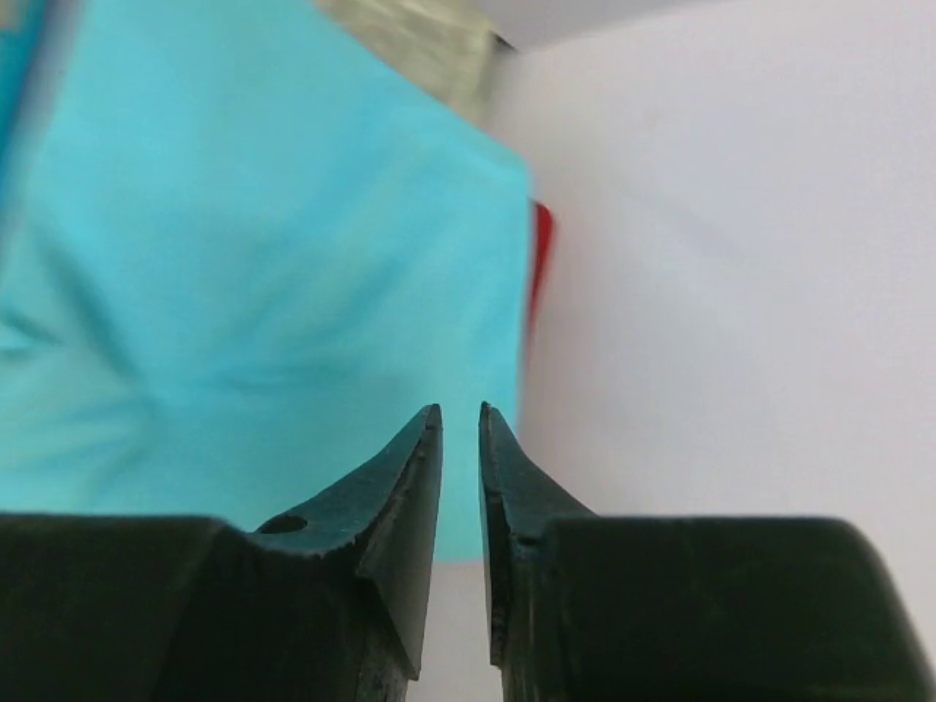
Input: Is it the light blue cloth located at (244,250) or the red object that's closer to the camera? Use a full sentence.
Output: Looking at the light blue cloth located at (244,250) and the red object, the camera sits closer to the light blue cloth.
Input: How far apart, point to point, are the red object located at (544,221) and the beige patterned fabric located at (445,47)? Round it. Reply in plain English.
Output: Straight-line distance, the red object located at (544,221) to the beige patterned fabric located at (445,47): 0.12 m.
